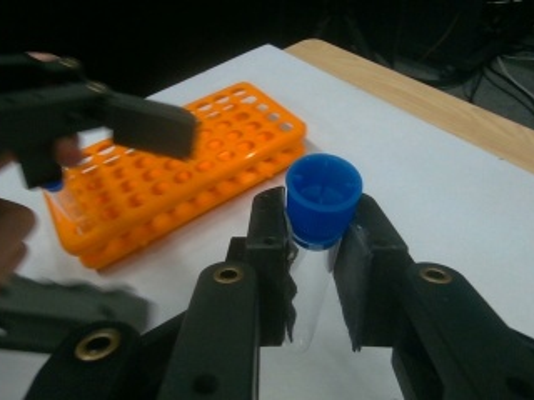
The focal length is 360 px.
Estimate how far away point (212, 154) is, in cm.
34.3
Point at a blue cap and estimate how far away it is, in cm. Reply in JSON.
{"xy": [322, 179], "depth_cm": 8.2}
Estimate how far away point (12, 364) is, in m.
0.27
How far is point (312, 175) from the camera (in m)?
0.08
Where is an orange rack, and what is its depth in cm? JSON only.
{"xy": [134, 194], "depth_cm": 31.5}
